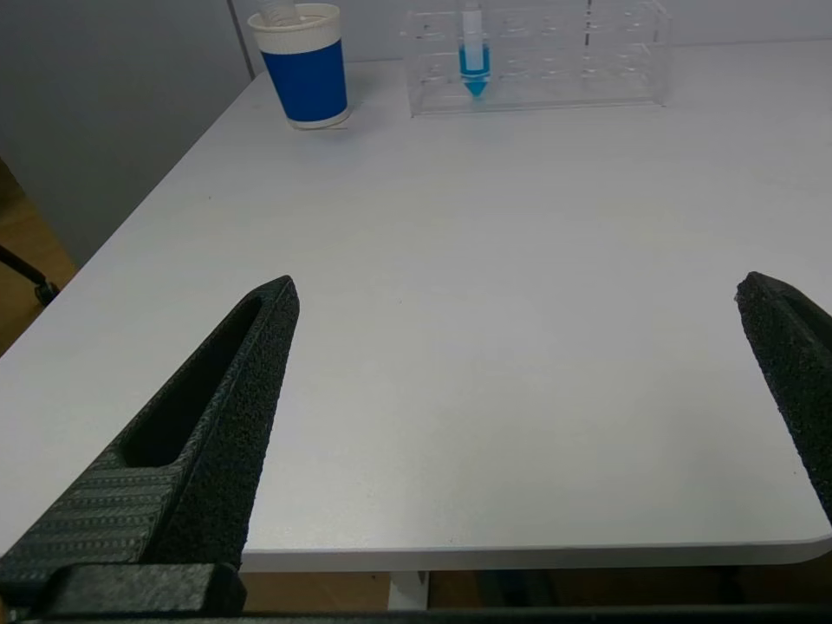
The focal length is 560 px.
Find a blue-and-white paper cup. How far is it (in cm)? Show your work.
Position in the image: (302, 50)
Edge pixels: (270, 75), (342, 57)
Size in pixels = √((342 − 270)² + (75 − 57)²) = 74 px
Actual size ≈ 6.5 cm
Distance = focal length × actual size / size in pixels = 560 × 6.5 / 74 = 49.2 cm
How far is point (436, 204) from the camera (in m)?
0.405
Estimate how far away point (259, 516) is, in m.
0.230
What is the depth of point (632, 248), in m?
0.353
